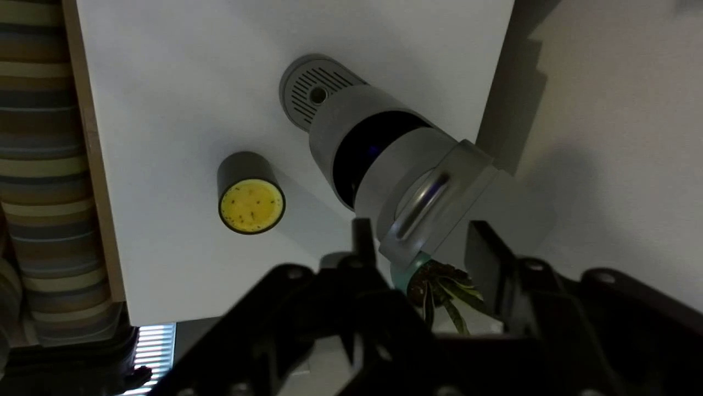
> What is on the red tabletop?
The tabletop is white, not red. A coffee-machine-like grey appliance and a dark cup-shaped object are on it.
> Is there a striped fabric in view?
Yes, on the left side.
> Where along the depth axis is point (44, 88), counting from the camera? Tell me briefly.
Approximately 55.2 centimetres.
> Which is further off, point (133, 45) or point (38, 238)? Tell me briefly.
Point (38, 238).
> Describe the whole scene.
A white table is seen from above, with a grey appliance that looks like a coffee machine and a small dark cylinder with a speckled yellow top. A plant with green leaves is near the appliance, and striped fabric runs along the left side. The dark jaws of a gripper cover part of the bottom of the view.
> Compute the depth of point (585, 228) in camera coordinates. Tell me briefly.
Depth: 77.6 centimetres.
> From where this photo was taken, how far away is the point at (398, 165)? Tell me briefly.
The camera is 31.0 centimetres from the point at (398, 165).
